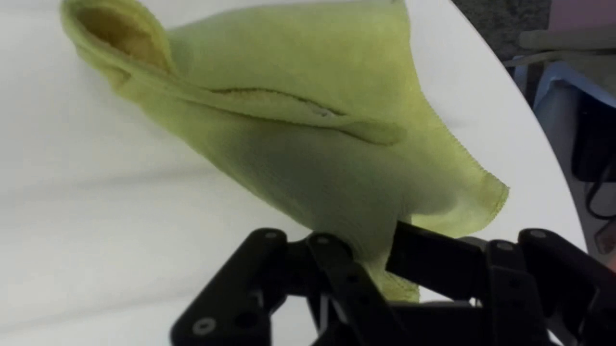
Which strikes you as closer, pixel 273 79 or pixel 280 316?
pixel 280 316

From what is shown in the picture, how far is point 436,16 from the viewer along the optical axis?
0.885 ft

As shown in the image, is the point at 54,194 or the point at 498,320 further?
the point at 54,194

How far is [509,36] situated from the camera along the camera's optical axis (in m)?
1.275

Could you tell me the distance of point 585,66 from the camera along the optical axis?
735 mm

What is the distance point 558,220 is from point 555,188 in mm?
37

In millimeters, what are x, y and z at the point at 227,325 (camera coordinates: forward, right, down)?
(86, -20, 37)

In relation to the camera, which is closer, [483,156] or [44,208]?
[44,208]

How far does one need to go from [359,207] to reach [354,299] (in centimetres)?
6.0

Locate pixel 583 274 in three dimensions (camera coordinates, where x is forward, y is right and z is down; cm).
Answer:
(10.4, 8.0, 2.9)

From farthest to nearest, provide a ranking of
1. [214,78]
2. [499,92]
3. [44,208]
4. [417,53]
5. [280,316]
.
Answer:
[499,92] > [417,53] > [44,208] > [214,78] > [280,316]

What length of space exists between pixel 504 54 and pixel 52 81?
1.433 meters

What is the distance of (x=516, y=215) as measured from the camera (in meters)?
0.340

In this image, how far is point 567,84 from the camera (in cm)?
81.3

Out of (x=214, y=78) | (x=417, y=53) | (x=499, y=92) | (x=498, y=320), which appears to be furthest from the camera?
(x=499, y=92)

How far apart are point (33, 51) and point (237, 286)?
18.6cm

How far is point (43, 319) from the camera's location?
216mm

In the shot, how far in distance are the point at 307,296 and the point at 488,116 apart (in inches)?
10.07

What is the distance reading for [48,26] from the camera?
191 mm

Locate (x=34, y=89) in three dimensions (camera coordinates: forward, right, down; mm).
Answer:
(193, -151, -47)

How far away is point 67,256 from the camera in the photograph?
214 mm

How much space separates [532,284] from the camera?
0.304 feet

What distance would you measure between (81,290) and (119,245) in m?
0.036
